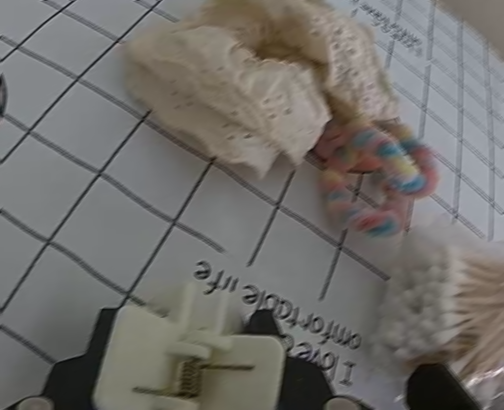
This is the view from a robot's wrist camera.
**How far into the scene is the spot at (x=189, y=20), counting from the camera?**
18.9 cm

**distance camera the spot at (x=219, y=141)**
14.0 cm

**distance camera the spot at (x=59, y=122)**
14.6 cm

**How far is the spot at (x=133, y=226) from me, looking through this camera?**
14.1 cm

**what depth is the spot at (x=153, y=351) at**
8.8 cm

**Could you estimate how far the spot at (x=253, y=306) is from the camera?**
14.7 cm

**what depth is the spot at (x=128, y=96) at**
16.3 cm

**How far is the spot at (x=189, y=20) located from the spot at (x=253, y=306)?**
12.3 cm

